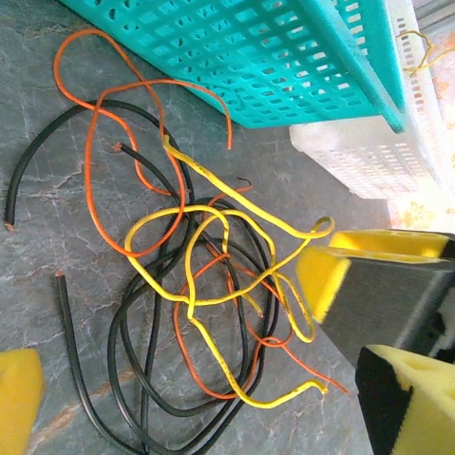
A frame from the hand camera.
- Relative to the teal basket at (287, 61), is the white basket at (380, 162) up or down in the image?
= down
- gripper needs to line up with the teal basket at (287, 61) — move left or right?
= right
- Left or right: which way does the teal basket at (287, 61) travel to reach the white basket at (380, 162) in this shot?
= right
- The white basket at (380, 162) stays put; to reach it, must the teal basket at (287, 61) move farther from the camera or closer to it?
= farther
